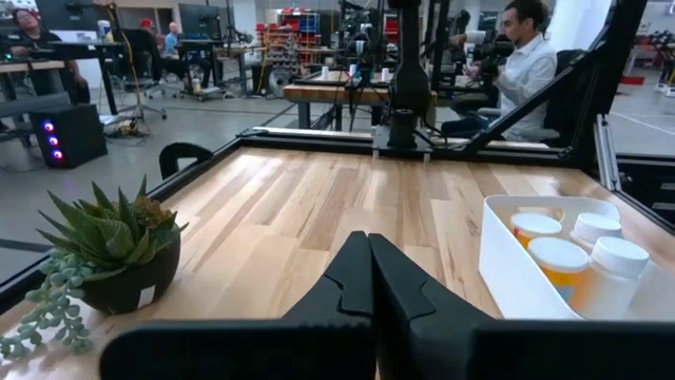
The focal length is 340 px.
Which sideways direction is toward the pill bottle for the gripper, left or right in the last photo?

right

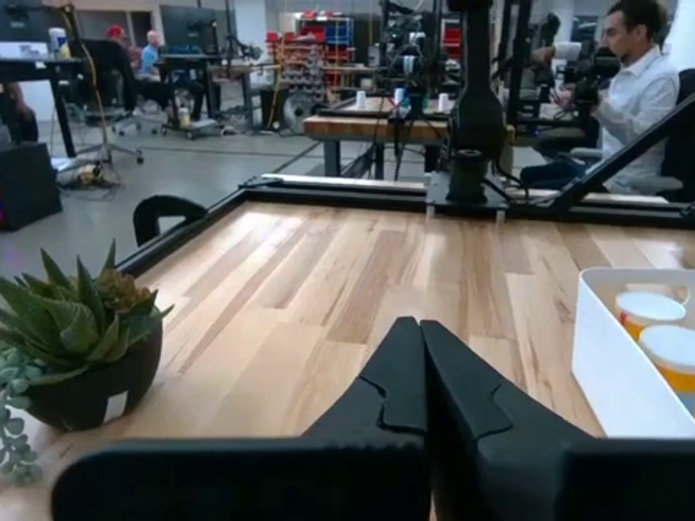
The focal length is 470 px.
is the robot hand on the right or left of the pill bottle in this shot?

left

